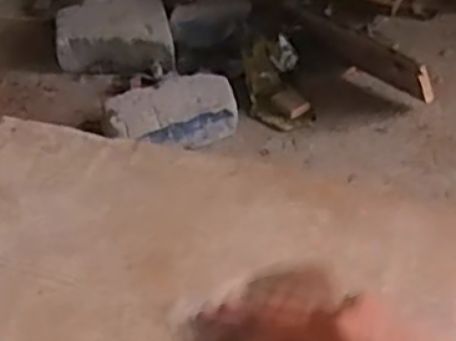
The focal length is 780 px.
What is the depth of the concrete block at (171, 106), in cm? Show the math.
Endpoints: (103, 110), (239, 110)
True span ≈ 21.3 cm
Span in pixels = 239 - 103 = 136 px
Distance from the camera = focal length * true span / span in pixels = 780 * 21.3 / 136 = 122.2 cm
